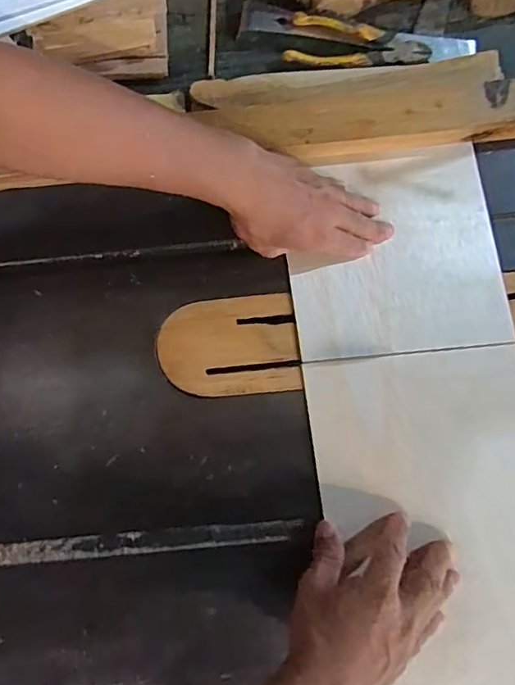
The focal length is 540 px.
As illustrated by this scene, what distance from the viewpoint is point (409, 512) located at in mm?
554

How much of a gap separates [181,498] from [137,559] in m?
0.068

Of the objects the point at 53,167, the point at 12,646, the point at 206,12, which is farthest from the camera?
the point at 206,12

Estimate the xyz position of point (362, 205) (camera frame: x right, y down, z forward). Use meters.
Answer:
(0.097, -0.140, 0.543)

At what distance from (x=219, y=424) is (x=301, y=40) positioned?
0.402 metres

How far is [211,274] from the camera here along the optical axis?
1.744 ft

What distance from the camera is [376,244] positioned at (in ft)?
1.824

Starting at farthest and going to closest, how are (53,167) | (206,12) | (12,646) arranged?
(206,12) > (12,646) > (53,167)

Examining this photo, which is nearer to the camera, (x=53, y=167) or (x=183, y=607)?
(x=53, y=167)

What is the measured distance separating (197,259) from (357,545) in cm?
29.9

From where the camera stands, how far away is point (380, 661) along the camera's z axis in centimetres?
46.5

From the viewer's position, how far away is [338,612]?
18.55 inches

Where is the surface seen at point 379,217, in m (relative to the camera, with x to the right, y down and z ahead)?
(0.114, -0.130, 0.557)

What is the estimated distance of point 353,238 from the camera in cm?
52.9

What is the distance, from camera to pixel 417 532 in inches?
21.73

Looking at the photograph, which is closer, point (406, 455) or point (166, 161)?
point (166, 161)

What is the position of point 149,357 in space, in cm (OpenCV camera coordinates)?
(-10.9, 1.1, 51.9)

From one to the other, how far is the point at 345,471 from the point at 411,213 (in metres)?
0.258

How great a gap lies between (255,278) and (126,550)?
11.10 inches

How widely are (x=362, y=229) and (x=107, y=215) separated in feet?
0.817

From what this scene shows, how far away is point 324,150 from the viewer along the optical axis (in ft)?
1.752

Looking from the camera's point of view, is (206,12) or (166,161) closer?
(166,161)

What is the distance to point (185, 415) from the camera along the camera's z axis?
524 mm
